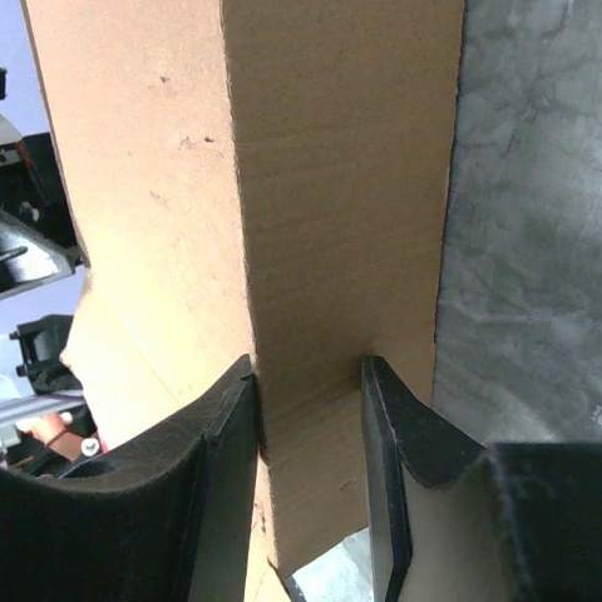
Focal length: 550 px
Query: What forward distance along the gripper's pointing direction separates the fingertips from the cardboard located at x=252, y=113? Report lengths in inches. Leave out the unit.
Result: 0.5
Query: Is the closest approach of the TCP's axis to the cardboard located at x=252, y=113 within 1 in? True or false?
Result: false
